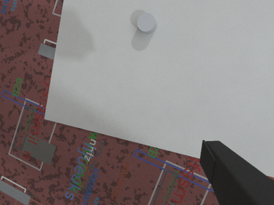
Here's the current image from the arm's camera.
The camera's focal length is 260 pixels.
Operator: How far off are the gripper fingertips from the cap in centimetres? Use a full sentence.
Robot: The cap lies roughly 15.7 centimetres from the fingertips.
